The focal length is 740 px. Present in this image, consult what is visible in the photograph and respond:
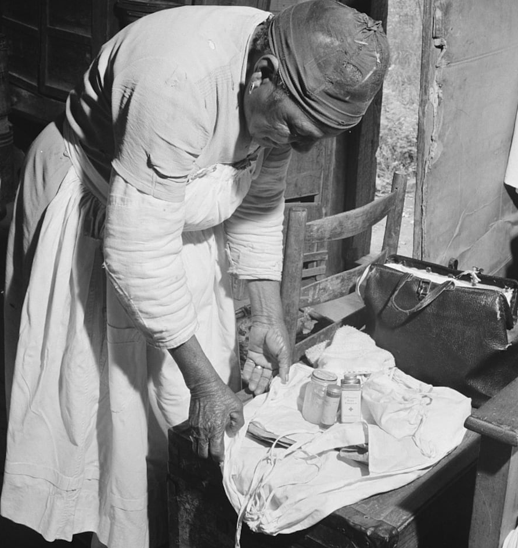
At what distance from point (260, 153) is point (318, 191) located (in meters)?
2.49

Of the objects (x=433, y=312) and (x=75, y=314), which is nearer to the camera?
(x=75, y=314)

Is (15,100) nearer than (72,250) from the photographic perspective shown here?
No

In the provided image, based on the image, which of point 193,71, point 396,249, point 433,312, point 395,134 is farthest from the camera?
point 395,134

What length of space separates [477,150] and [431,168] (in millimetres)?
597

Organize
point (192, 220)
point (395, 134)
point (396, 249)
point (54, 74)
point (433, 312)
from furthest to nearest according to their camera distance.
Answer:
point (54, 74)
point (395, 134)
point (396, 249)
point (433, 312)
point (192, 220)

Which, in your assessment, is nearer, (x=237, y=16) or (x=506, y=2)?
(x=237, y=16)

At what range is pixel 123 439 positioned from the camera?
7.15 feet

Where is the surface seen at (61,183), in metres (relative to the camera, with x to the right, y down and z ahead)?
(-0.55, -0.25, 2.06)

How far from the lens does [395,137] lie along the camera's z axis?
3.84 metres

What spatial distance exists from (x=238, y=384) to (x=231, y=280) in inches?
14.2

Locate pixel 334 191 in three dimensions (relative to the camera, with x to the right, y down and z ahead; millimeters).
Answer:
(459, -504, 4531)

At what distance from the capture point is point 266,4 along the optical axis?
399cm

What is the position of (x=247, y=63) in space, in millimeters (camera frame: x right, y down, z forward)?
(-27, -498, 1759)

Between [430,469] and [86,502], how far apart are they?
42.9 inches

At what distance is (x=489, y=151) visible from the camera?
14.6ft

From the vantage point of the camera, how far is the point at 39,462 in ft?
7.36

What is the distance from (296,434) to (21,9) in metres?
4.22

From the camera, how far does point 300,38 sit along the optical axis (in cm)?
160

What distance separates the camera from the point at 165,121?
1.65 metres

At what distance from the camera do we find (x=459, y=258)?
14.5 ft

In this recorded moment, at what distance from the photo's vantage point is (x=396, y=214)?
10.0ft

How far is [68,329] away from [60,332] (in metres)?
0.02
